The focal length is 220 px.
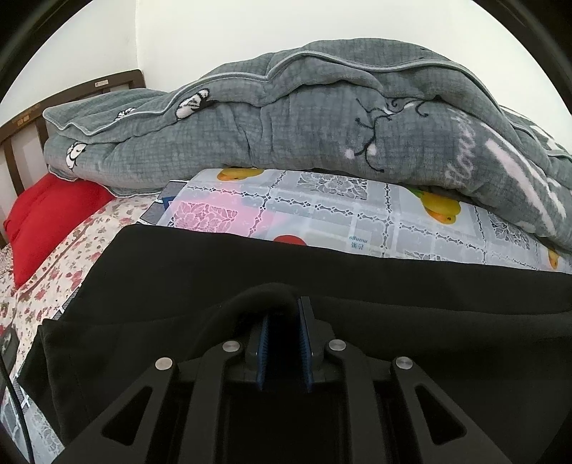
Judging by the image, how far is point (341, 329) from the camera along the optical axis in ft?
0.353

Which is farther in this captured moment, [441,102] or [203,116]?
[203,116]

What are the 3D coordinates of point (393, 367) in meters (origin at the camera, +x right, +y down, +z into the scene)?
(0.040, 0.043, 0.064)

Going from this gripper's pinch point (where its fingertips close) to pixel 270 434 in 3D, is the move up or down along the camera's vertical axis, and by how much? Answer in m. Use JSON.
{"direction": "down", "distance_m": 0.065}

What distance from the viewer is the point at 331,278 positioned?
15.6cm

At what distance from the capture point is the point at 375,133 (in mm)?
209

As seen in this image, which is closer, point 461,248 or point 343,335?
point 343,335

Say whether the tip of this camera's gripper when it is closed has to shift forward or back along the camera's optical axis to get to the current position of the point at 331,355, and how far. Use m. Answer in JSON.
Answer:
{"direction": "back", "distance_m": 0.057}

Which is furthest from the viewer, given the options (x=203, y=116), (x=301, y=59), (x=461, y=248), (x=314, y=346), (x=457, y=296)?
(x=203, y=116)

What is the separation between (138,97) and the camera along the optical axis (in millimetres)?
384

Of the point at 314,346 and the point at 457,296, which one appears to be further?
the point at 457,296

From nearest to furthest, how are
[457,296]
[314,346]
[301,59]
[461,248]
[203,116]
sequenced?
[314,346] → [457,296] → [461,248] → [301,59] → [203,116]

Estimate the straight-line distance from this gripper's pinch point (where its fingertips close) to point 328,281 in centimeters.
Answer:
4.2

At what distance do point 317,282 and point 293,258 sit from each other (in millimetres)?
27

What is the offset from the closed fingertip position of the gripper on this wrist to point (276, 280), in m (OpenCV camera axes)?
(-0.004, -0.012, 0.025)

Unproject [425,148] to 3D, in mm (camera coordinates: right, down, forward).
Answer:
(152, -106, 180)

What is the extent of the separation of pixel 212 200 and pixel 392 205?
0.197 m

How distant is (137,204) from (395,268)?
365 mm

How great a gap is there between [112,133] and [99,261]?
274 mm

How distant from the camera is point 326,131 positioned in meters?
0.235

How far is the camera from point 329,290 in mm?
150

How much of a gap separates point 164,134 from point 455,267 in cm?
40.6

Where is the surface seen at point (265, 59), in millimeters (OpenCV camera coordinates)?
(-27, -303, 256)

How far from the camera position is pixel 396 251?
0.179m

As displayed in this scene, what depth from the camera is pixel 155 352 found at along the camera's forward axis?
120 mm

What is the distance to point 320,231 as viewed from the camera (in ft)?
0.659

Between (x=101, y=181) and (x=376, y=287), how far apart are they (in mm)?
465
